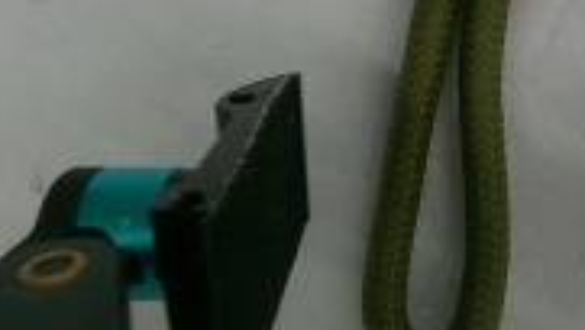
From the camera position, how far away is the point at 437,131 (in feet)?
0.356

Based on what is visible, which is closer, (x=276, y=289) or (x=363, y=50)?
(x=276, y=289)

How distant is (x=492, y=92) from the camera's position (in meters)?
0.101

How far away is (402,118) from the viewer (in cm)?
10.5

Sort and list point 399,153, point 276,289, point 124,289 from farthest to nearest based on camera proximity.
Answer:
1. point 399,153
2. point 276,289
3. point 124,289

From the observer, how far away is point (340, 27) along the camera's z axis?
4.35 inches

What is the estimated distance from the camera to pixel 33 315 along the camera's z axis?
2.36 inches

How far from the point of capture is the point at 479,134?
10.1cm

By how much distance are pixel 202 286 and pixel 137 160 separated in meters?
0.056

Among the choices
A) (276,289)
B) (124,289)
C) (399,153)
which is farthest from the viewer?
(399,153)

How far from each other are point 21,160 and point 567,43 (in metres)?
0.089

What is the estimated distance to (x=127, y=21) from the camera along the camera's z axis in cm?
11.7

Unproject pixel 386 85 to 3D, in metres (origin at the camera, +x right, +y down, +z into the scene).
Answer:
(0.015, -0.012, 0.110)

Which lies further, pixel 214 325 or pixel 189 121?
pixel 189 121

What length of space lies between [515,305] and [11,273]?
7.4cm

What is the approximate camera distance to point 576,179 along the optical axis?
0.344ft

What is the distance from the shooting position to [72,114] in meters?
0.120

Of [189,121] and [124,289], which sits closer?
[124,289]

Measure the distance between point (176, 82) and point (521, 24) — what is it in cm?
5.6

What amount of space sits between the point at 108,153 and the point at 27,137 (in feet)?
0.044

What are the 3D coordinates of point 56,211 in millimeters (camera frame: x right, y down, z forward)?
(-23, 4, 76)

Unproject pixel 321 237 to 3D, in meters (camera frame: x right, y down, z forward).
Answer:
(0.005, 0.011, 0.114)
